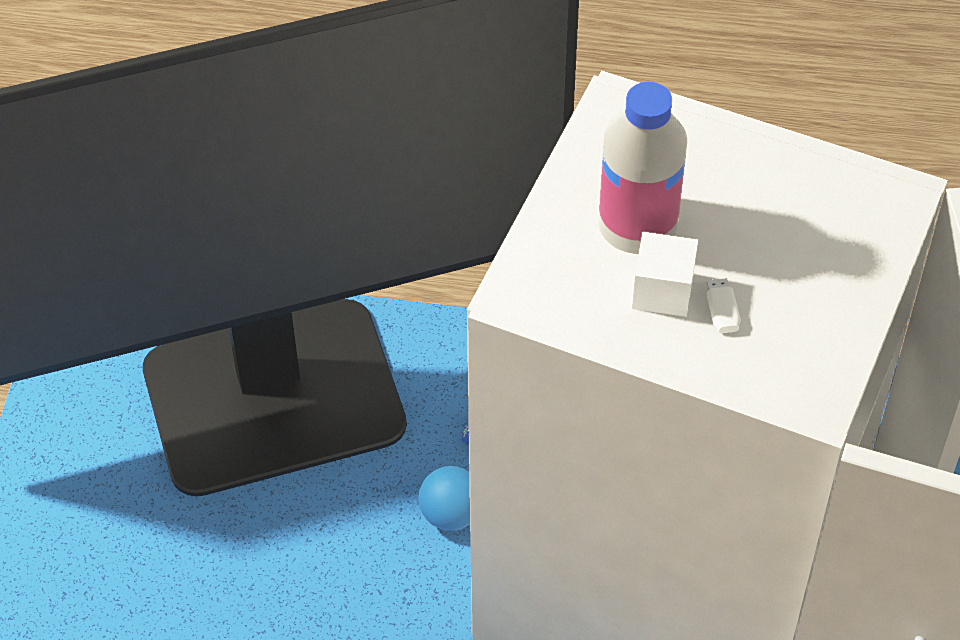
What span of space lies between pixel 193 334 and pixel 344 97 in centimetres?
29.8

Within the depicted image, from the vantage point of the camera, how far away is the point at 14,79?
10.027ft

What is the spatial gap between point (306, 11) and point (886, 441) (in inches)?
64.21

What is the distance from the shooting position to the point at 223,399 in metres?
1.939

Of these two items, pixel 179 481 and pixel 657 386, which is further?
pixel 179 481

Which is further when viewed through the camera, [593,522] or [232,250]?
[232,250]

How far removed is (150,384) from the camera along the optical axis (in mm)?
1949

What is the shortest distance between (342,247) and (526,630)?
1.178ft

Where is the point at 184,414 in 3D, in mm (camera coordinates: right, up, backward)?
(-271, -87, -1930)

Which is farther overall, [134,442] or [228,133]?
[134,442]

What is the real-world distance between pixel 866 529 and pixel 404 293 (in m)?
1.475

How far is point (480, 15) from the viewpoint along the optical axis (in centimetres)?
162.2

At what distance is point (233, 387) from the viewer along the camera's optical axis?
1.947 metres

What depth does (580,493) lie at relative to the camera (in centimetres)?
153.9

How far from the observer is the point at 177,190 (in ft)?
5.496

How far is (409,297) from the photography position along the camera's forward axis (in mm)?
2824

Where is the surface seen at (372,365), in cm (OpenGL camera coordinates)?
(-10.0, -4.2, -196.1)
